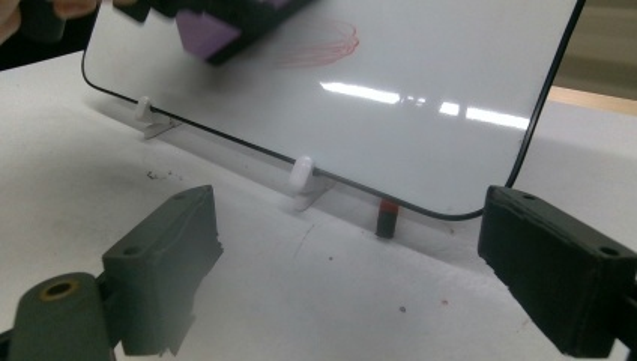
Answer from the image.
Give me the depth of the surface at (x=386, y=131). No need to be exact. Answer in a sentence. -> From the viewpoint of this photo, the surface at (x=386, y=131) is 19 cm away.
If I'm looking through this camera, how far away is the surface at (x=427, y=86)? No need to be exact. Answer in a sentence. -> Relative to the camera, the surface at (x=427, y=86) sits at a depth of 18 cm.
Find the distance between the surface at (x=371, y=163) and the camera. No need to be exact. Answer in a sentence. -> Looking through the camera, the surface at (x=371, y=163) is about 19 cm away.
In this image, which is closer: the surface at (x=514, y=161) or the surface at (x=577, y=310)? Answer in a sentence. -> Comparing the surface at (x=514, y=161) and the surface at (x=577, y=310), the smaller distance from the camera belongs to the surface at (x=577, y=310).
Which is closer to the camera if you compare the surface at (x=433, y=106) and the surface at (x=53, y=69)? Answer in a sentence. -> Of the surface at (x=53, y=69) and the surface at (x=433, y=106), the one nearer the lens is the surface at (x=433, y=106).
